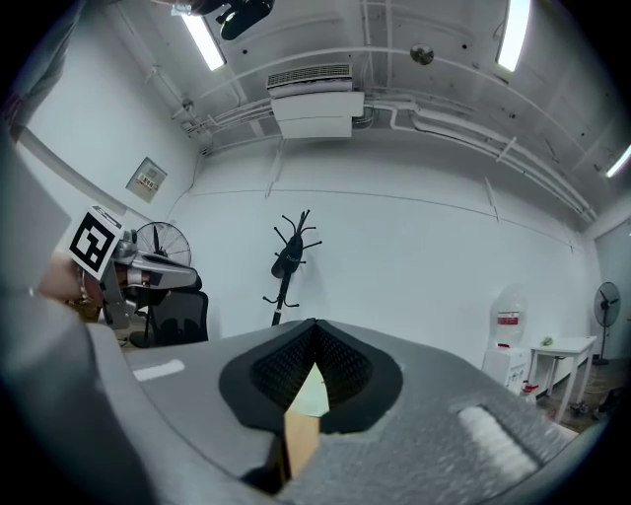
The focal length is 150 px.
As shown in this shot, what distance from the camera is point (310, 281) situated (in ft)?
3.779

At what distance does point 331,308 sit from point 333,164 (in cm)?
147.3

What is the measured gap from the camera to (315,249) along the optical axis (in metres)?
1.237

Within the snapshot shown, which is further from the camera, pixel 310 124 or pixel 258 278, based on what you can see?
pixel 310 124

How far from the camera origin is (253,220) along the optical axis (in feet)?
4.815

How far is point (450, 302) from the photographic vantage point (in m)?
0.880

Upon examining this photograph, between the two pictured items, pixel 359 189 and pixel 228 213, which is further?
pixel 228 213

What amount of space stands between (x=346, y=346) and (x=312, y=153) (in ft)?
6.661

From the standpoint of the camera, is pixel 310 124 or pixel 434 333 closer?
pixel 434 333

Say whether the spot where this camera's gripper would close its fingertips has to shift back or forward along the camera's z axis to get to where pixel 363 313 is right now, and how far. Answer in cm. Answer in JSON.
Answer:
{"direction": "forward", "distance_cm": 89.3}

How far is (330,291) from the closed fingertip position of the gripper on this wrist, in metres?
1.035

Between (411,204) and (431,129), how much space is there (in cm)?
78.8

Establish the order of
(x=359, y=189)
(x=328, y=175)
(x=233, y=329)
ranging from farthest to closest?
(x=328, y=175), (x=359, y=189), (x=233, y=329)

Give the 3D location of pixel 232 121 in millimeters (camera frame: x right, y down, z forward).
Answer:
(-1200, -1795, 1585)

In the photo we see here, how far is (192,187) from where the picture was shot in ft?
6.609

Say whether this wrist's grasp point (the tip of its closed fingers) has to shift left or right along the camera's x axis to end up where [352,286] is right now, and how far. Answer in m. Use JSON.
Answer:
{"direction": "right", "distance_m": 0.276}

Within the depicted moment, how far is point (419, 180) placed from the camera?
50.55 inches

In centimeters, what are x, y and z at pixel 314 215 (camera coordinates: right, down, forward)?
(-2.2, -29.5, 135.1)

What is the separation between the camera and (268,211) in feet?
4.821

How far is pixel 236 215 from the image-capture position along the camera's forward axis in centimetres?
154.5

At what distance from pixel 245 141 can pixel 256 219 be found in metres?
1.478

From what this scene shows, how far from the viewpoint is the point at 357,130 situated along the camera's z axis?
162.7cm

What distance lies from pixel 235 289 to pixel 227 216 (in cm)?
86.6

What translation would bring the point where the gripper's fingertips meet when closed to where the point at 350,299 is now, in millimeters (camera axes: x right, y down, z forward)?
(257, 327, 943)

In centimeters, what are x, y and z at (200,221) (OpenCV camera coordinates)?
(-151.5, -34.3, 165.9)

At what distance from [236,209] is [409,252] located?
1805mm

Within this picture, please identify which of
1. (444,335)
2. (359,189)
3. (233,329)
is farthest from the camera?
(359,189)
